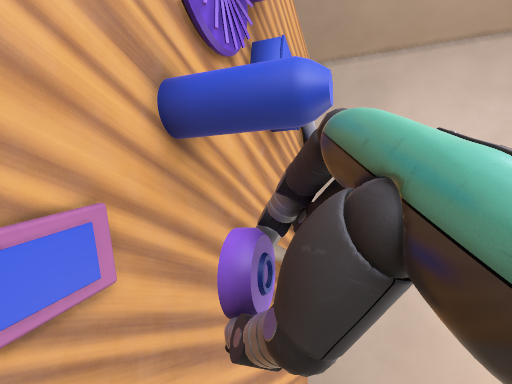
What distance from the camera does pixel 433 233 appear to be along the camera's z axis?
0.251ft

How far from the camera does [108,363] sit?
280mm

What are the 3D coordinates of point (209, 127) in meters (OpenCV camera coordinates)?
(-0.050, -0.069, 0.355)

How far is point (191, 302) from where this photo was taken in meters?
0.409

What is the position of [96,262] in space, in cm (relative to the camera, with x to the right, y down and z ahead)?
(-12.4, 5.5, 25.8)

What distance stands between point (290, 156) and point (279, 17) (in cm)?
36.3

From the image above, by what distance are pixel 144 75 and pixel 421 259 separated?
1.082ft

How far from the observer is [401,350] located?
62.50 inches

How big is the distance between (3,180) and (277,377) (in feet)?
2.327

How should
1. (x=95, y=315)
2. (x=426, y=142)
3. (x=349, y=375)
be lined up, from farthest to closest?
(x=349, y=375) > (x=95, y=315) > (x=426, y=142)

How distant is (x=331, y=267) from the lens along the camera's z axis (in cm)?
9.7

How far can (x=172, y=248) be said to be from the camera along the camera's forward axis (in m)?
0.374

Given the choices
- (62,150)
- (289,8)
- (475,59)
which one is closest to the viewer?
(62,150)

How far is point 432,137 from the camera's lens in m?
0.096

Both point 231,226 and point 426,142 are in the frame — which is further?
point 231,226

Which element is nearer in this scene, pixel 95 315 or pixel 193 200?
pixel 95 315

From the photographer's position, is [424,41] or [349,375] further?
[424,41]

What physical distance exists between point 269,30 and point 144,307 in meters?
0.677

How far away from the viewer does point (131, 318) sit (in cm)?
30.8

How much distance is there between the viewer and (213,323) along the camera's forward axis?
461 mm

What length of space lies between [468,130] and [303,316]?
2.063m

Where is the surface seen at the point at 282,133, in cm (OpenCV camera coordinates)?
(6.8, -15.1, 85.2)
